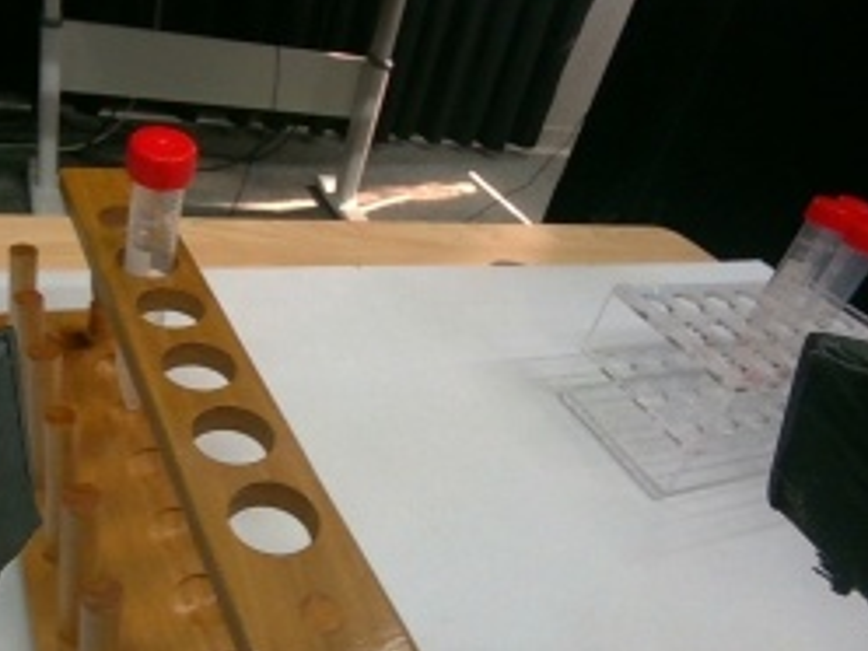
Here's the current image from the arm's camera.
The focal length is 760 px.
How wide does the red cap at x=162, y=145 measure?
2.0 cm
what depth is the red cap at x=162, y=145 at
23.6 cm
